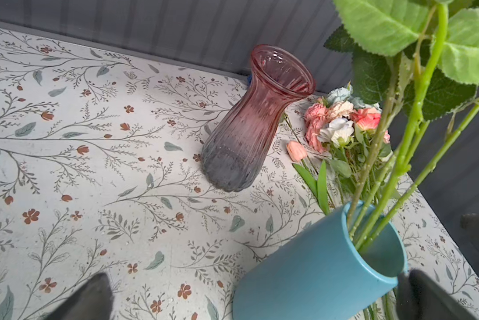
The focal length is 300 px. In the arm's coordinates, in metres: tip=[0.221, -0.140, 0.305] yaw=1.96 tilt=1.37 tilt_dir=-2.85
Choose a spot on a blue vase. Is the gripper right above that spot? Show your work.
Blue vase: pixel (314, 293)
Going straight down, the gripper lands: below the image
Offset right in the image: about 0.130 m
Offset up in the image: about 0.073 m
Image right, in the arm's axes = (cos(yaw), sin(yaw)) = (cos(1.96), sin(1.96)) = (-0.379, 0.925)
Image up, in the arm's axes = (-sin(yaw), cos(yaw)) = (-0.925, -0.379)
Move = offset right * image right + offset up * image up = 0.130 * (-0.379, 0.925) + 0.073 * (-0.925, -0.379) = (-0.117, 0.093) m
Goal = tip + move = (0.221, -0.140) + (-0.117, 0.093) = (0.104, -0.047) m
Distance to move = sqrt((-0.117)^2 + 0.093^2) = 0.149 m
Lined up (within 0.02 m)? 0.149 >= 0.02, so no
